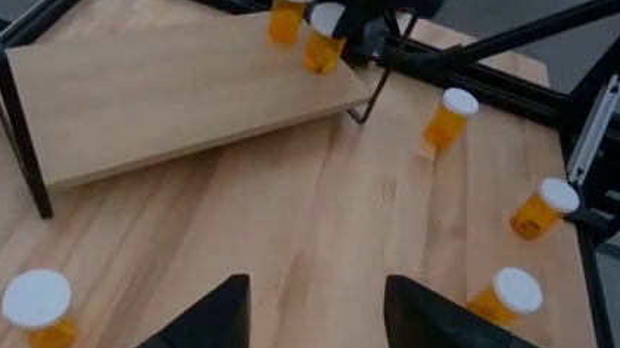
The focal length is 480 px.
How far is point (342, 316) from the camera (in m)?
0.457
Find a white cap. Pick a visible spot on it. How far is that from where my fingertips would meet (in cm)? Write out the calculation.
Where the fingertips would meet: at (325, 301), depth ≈ 11.0 cm
White cap: at (37, 294), depth ≈ 33.6 cm
Forward = object depth - fingertip depth = 33.6 - 11.0 = 22.6 cm
Right of the fingertips ≈ -18.3 cm
Down from the fingertips ≈ 3.5 cm
Distance = √(forward² + right² + down²) = √(22.6² + (-18.3)² + 3.5²) = 29.3 cm
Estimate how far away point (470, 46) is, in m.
0.677
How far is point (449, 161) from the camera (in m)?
0.629
